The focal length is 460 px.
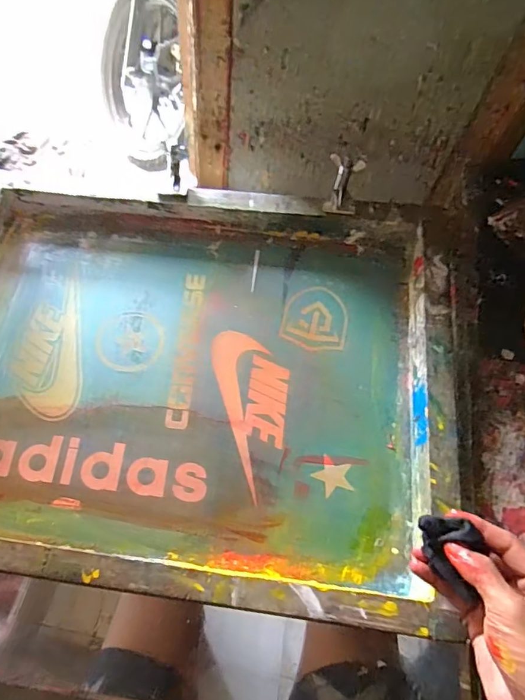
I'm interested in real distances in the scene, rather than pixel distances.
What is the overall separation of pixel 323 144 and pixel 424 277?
248 mm

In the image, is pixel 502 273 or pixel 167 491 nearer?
pixel 167 491

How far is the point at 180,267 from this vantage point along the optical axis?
0.571 metres

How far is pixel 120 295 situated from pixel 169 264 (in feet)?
0.243

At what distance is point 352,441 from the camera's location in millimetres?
477

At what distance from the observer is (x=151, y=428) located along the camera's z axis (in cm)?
46.5

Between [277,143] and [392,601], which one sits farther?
[277,143]

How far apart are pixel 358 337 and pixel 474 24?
327 millimetres

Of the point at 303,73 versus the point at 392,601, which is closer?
the point at 392,601

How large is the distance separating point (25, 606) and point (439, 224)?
988 mm

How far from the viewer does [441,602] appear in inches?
14.80

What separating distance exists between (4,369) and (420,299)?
46.5 centimetres

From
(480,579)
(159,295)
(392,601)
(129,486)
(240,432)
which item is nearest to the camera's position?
(480,579)

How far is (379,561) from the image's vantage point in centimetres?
42.2

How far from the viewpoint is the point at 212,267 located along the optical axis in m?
0.574

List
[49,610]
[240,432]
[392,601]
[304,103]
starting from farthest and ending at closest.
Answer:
[49,610]
[304,103]
[240,432]
[392,601]

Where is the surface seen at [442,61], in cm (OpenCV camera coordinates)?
(18.6, -30.3, 57.8)

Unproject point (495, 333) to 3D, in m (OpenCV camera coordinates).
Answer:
(0.252, -0.011, 0.558)

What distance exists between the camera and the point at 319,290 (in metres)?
0.569

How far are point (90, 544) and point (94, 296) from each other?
0.939 feet

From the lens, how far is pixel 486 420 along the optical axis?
506 millimetres

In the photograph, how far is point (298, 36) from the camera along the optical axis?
56.9 cm

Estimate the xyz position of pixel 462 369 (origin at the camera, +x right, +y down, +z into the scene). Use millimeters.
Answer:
(213, 27, 539)
